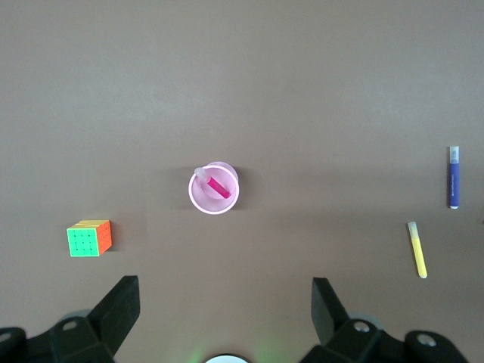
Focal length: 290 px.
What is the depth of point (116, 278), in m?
0.658
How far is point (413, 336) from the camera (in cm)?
10.0
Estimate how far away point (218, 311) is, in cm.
66.7
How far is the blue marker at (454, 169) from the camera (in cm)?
60.3
